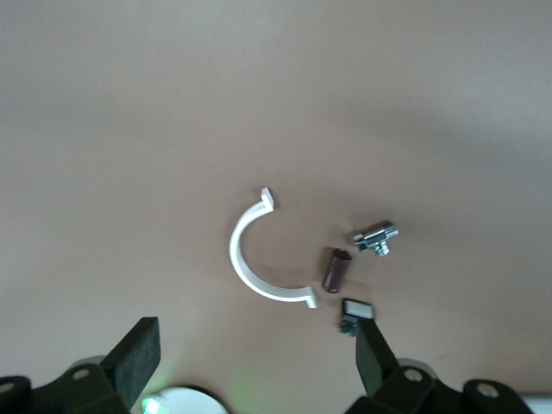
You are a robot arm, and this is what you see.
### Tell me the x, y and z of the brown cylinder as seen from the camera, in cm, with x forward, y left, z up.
48.6, -7.8, -10.7

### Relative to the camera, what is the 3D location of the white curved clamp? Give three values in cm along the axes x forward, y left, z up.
45.9, 2.1, 0.5

